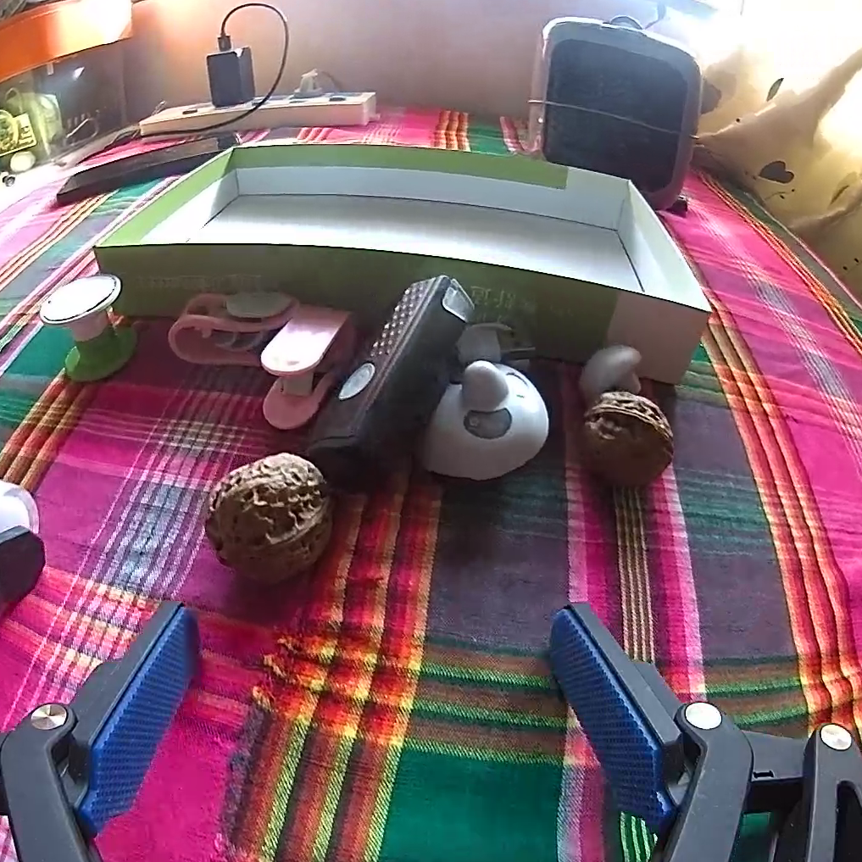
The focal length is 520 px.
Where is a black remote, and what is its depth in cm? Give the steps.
Location: (392, 374)
Edges: (362, 359), (433, 409)
Size in the image = sqrt((433 - 362)**2 + (409 - 359)**2) = 87 px
Real size ~ 2.4 cm
Depth = focal length * real size / size in the image = 520 * 2.4 / 87 = 14.3 cm
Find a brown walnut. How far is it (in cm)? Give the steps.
Location: (270, 526)
Edges: (213, 548), (329, 490)
Size in the image = sqrt((329 - 213)**2 + (548 - 490)**2) = 130 px
Real size ~ 3.0 cm
Depth = focal length * real size / size in the image = 520 * 3.0 / 130 = 12.0 cm
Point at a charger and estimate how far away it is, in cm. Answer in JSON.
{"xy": [230, 75], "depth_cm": 41.6}
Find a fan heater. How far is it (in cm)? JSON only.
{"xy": [620, 111], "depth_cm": 25.2}
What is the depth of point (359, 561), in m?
0.132
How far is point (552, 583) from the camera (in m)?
0.127
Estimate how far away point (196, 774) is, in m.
0.096
